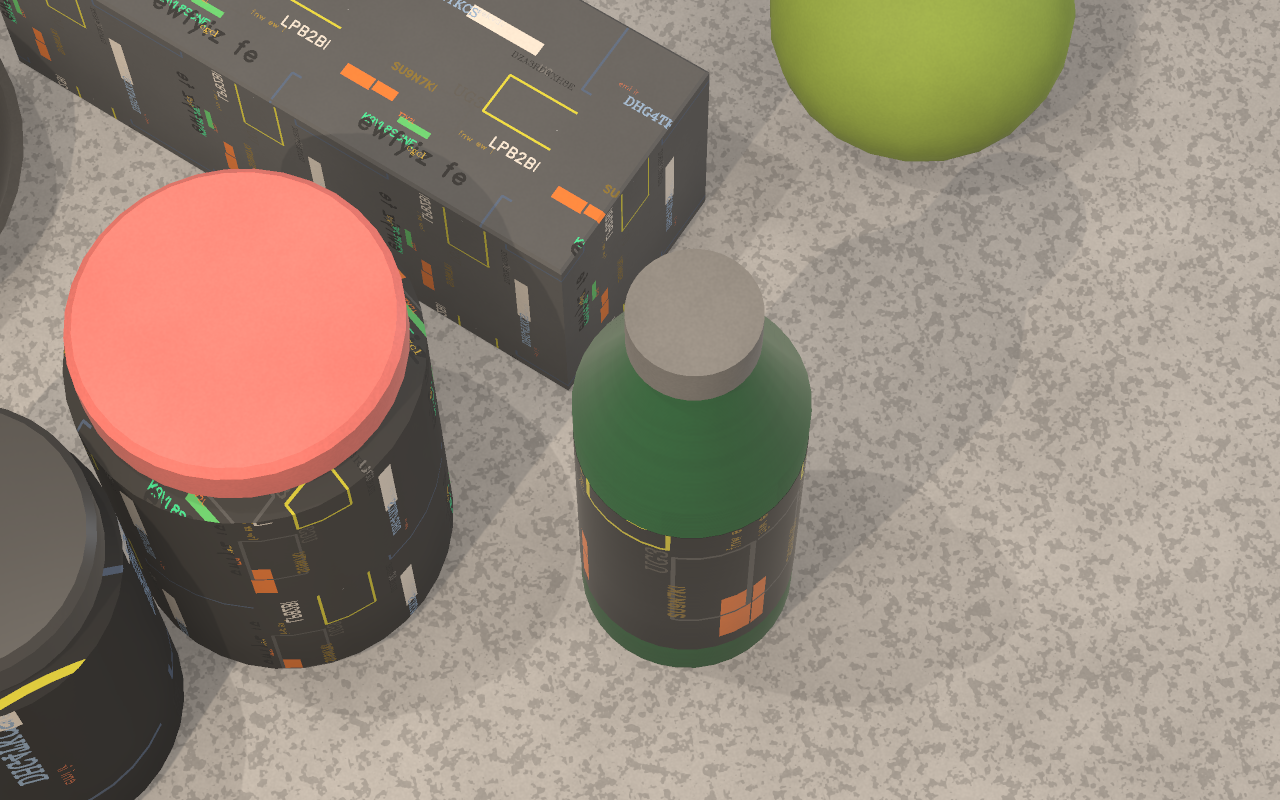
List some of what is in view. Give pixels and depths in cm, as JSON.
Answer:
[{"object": "bottle", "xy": [690, 463], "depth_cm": 67.5}]

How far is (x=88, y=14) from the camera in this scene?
0.794 meters

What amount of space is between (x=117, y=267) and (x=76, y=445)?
0.440 ft

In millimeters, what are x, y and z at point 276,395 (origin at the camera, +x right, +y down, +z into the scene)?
(-80, -1, 675)

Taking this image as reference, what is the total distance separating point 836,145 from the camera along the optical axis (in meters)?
0.846

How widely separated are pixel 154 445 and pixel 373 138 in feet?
0.417

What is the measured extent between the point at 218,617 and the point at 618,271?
139 mm

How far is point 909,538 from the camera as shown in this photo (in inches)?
31.50

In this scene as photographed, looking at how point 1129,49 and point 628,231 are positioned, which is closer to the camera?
point 628,231

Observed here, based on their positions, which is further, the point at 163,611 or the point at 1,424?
the point at 163,611

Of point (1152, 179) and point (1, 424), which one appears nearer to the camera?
point (1, 424)

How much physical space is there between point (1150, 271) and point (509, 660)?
205 mm

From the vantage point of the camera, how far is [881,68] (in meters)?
0.786

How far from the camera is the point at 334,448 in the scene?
2.211 feet

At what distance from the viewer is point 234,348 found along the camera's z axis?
0.680 metres

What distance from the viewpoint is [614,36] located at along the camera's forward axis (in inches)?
30.56

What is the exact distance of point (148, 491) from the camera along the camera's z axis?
2.251 feet

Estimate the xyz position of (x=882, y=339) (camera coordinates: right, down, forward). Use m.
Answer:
(0.065, -0.016, 0.823)
